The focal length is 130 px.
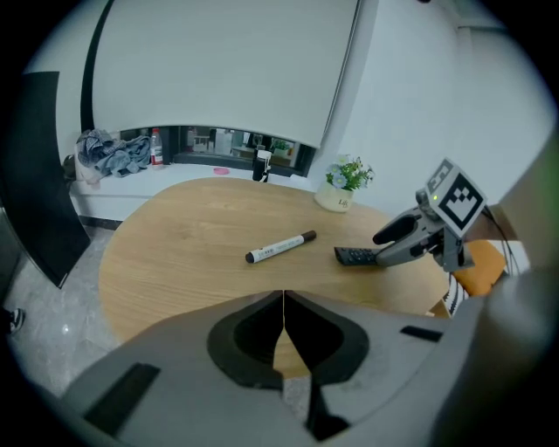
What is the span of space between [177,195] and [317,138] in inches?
26.72

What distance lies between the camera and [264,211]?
30.4cm

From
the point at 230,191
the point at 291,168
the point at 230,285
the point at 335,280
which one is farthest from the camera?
the point at 291,168

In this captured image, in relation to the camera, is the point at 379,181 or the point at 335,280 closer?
the point at 335,280

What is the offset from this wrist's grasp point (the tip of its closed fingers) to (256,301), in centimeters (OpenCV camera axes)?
(-2.5, 0.1, -2.7)

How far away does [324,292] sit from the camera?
167 millimetres

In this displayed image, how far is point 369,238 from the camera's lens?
1.054 ft

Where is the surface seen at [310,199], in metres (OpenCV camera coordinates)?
(0.101, -0.084, 0.442)

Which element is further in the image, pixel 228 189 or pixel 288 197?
pixel 288 197

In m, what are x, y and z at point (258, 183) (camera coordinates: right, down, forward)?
(-0.078, -0.141, 0.450)

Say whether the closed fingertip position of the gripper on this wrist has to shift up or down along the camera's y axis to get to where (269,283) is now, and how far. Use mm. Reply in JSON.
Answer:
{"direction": "down", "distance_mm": 24}

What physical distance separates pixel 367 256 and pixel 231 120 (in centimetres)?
77.7

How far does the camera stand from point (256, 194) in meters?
0.375

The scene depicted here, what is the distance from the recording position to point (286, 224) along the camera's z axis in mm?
283

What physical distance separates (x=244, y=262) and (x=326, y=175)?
13.14 inches

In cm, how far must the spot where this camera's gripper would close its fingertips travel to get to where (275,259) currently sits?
8.8

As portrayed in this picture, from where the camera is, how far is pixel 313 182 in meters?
0.774

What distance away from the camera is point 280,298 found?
97 mm

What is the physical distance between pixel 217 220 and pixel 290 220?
15.7cm

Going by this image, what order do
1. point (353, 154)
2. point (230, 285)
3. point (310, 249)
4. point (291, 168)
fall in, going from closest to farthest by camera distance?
point (230, 285)
point (310, 249)
point (353, 154)
point (291, 168)

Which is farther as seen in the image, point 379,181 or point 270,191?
point 379,181

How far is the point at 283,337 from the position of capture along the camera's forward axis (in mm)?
117

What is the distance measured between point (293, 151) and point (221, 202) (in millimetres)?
931

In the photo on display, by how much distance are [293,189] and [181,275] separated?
0.430 meters

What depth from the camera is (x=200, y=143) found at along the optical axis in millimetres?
875

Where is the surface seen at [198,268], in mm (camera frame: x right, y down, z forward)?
(-107, 58, 151)

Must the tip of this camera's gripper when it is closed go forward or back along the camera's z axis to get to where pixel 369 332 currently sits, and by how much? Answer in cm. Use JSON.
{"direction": "back", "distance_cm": 6.8}
